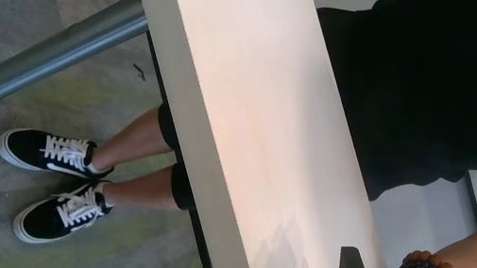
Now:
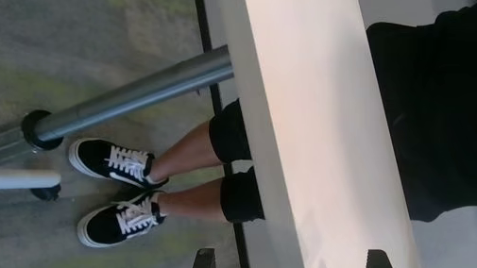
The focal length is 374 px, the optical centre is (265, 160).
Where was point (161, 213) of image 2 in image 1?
[108, 204]
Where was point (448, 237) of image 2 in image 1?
[397, 207]
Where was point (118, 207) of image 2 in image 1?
[59, 199]
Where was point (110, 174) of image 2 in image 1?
[47, 165]
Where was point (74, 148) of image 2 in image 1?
[3, 139]
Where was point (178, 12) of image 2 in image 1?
out of view
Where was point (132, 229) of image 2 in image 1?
[76, 222]
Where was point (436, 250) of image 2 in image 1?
[387, 221]
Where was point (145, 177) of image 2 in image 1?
[87, 167]
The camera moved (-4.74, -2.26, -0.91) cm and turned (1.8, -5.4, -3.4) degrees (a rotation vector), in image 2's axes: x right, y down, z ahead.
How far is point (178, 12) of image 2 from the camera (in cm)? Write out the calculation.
Same point in image 1: out of view, so can't triangulate
Depth ≈ 146.1 cm
